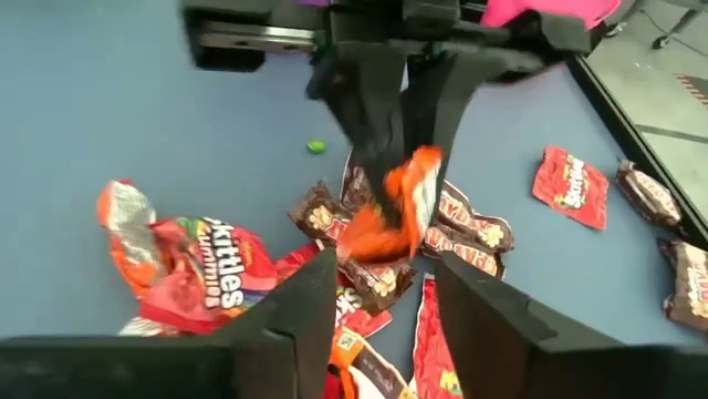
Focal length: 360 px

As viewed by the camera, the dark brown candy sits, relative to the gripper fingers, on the right.
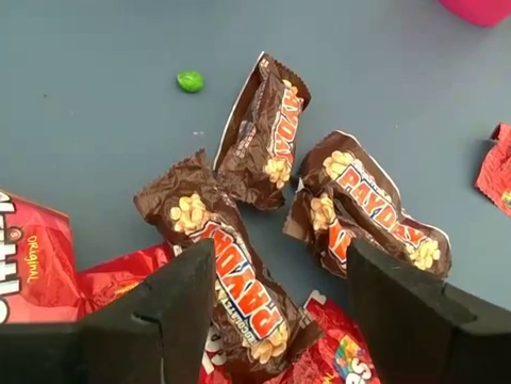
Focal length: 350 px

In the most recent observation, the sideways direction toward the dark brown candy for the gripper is right.
